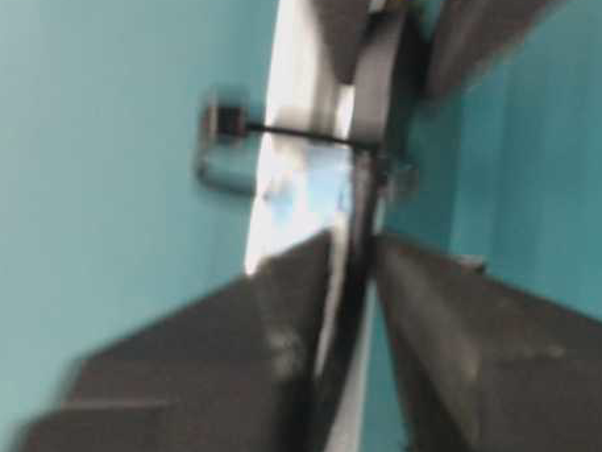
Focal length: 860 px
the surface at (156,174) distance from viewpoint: 22.0 cm
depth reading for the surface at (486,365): 8.9 cm
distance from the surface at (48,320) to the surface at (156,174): 4.5 cm
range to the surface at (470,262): 21.3 cm
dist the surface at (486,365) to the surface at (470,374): 0.4 cm
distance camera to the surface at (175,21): 22.8 cm
